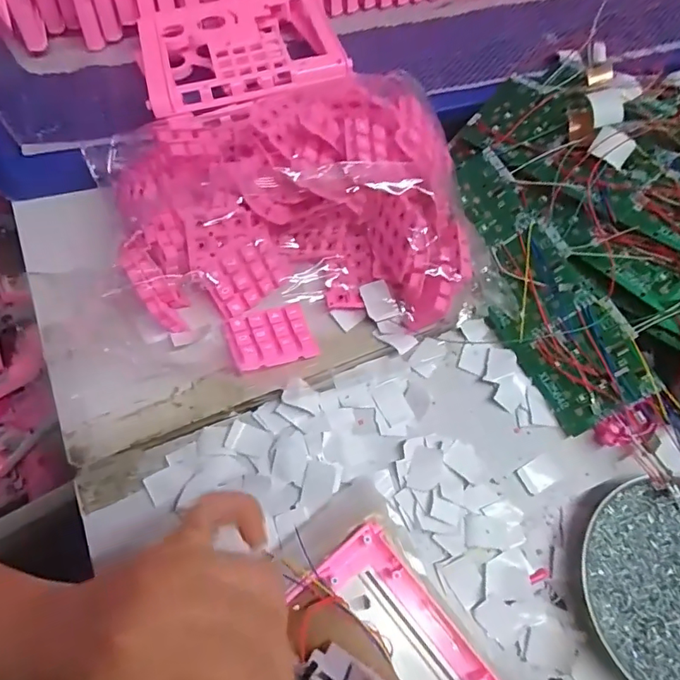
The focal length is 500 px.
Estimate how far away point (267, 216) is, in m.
0.324
